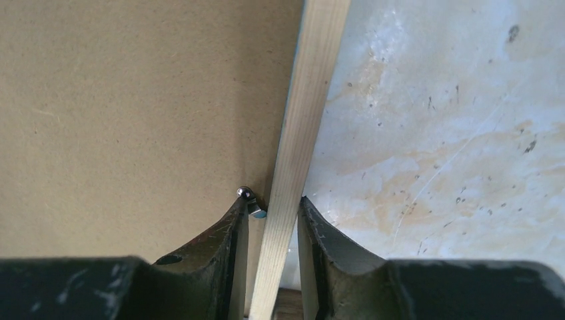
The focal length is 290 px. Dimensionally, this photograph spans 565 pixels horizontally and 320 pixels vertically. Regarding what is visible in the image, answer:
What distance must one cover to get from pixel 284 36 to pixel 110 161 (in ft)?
0.34

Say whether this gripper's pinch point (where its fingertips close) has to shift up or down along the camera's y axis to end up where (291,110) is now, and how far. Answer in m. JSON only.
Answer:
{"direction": "up", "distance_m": 0.041}

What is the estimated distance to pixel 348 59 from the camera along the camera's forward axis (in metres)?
0.12

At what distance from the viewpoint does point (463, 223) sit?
0.16 meters

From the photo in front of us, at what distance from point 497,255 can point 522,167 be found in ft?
0.22

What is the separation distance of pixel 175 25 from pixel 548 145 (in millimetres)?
174

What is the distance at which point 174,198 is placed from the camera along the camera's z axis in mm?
152

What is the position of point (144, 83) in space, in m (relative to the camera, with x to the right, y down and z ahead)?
(-0.058, -0.033, 0.119)

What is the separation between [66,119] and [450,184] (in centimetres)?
19.0

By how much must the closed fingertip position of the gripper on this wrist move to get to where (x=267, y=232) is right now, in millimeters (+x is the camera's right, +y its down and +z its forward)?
(-4, 16, 0)

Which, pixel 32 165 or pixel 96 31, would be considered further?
pixel 32 165

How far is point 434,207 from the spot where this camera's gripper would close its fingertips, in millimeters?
89

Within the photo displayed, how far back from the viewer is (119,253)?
0.18 metres

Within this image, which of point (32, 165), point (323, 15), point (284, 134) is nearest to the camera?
point (323, 15)

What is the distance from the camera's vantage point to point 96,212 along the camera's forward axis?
160 millimetres

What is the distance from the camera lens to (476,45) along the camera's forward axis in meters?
0.11

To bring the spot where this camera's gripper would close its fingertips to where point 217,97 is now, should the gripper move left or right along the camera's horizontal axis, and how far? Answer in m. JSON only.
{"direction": "left", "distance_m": 0.024}

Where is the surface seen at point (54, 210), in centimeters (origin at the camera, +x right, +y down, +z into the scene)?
(-12.9, 2.7, 16.1)

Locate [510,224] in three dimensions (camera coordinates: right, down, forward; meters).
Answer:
(0.129, 0.036, 0.162)

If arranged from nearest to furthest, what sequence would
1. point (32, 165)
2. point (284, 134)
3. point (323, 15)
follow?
point (323, 15)
point (284, 134)
point (32, 165)

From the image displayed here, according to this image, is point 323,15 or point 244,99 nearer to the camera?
point 323,15

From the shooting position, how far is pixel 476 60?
117 mm

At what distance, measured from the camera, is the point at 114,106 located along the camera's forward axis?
125 millimetres

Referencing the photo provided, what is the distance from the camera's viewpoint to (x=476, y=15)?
0.11 meters

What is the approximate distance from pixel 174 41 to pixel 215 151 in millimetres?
49

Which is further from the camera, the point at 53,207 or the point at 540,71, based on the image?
the point at 53,207

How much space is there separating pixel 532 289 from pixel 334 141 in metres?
0.11
